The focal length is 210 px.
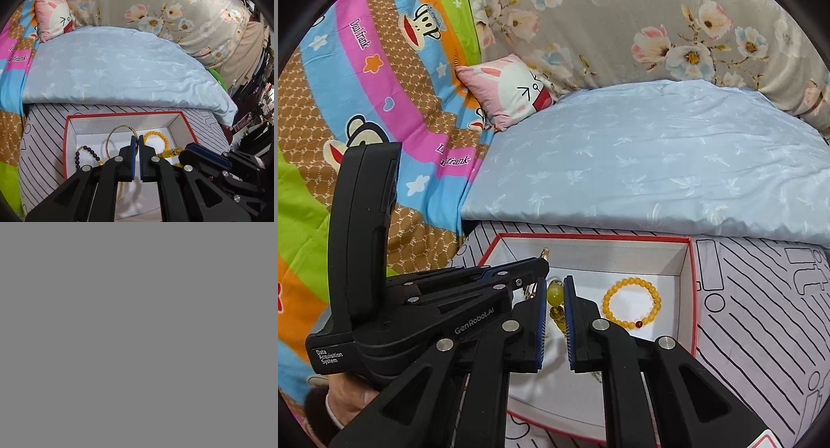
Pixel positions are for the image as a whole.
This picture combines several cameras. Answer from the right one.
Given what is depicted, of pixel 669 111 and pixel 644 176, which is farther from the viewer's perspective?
pixel 669 111

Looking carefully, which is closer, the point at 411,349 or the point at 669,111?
the point at 411,349

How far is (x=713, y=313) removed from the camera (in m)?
0.170

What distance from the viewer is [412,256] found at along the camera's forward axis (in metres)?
0.381

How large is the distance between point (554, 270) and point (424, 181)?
37.8cm

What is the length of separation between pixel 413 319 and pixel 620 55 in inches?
40.27

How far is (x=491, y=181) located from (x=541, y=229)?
188 millimetres

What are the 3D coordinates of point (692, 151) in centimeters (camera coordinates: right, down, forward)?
(25.8, -15.1, 32.1)

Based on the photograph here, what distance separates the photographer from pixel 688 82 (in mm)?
587

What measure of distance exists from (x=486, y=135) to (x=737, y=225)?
739 mm

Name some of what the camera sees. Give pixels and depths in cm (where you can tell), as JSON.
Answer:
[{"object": "pink rabbit cushion", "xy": [513, 90], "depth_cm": 69.7}, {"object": "cartoon monkey blanket", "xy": [382, 104]}, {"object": "box", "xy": [692, 293], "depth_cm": 14.4}, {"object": "yellow bead strand", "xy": [555, 295]}, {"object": "orange bracelet", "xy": [632, 303]}, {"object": "striped mat", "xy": [761, 310]}]

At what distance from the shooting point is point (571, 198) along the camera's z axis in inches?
12.72

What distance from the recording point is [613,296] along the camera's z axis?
8.95 inches

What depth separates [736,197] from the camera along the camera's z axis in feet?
0.715

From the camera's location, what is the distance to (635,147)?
0.382 meters

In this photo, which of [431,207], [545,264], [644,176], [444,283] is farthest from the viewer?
[431,207]

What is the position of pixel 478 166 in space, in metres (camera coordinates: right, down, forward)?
(-0.203, -0.174, 0.525)

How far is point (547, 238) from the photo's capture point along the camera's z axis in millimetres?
245
